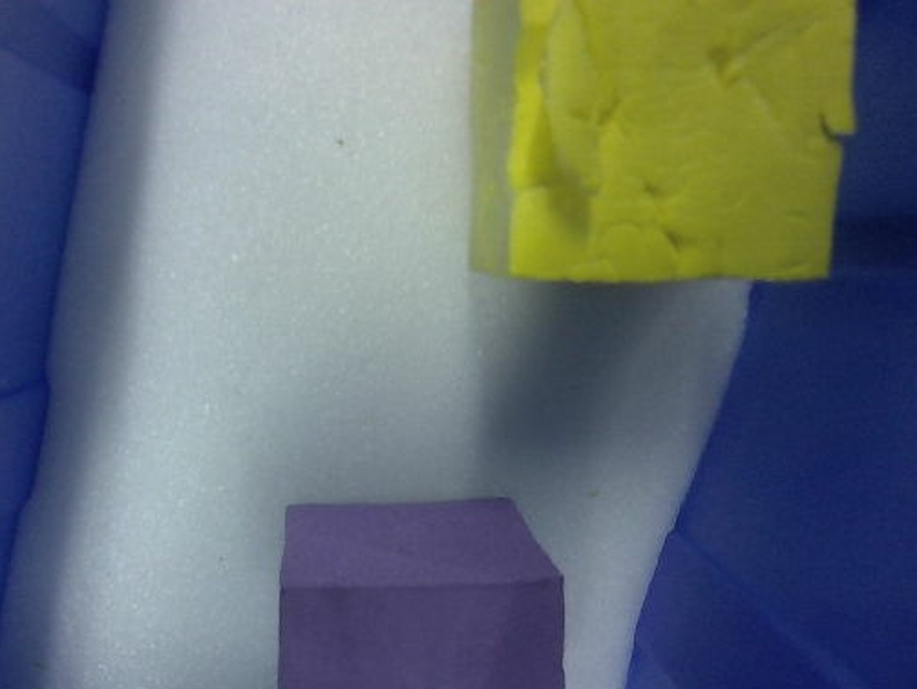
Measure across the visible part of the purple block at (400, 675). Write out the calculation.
Physical span ≈ 5.7 cm
Edge pixels: (278, 675), (563, 675)
Apparent span = 563 - 278 = 285 px
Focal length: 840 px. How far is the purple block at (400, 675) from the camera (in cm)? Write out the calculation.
Depth = focal length · physical span / apparent span = 840 · 5.7 / 285 = 16.8 cm
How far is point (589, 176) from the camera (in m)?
0.15
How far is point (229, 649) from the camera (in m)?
0.23
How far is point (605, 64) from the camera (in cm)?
14.6
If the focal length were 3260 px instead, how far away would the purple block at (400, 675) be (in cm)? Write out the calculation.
Depth = focal length · physical span / apparent span = 3260 · 5.7 / 285 = 65.2 cm
